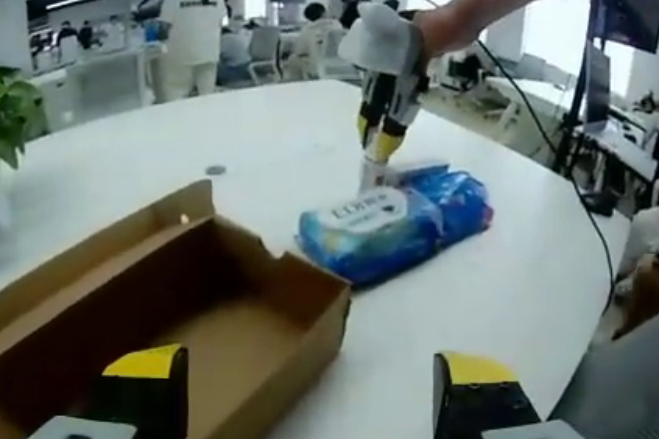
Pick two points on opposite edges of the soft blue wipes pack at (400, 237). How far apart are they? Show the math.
Actual size ≈ 10.1 cm
Opposite edges: (382, 188), (411, 267)
Apparent size = √((411 − 382)² + (267 − 188)²) = 84 px
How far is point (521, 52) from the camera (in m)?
3.559
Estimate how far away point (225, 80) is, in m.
2.827
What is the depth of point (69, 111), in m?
1.477
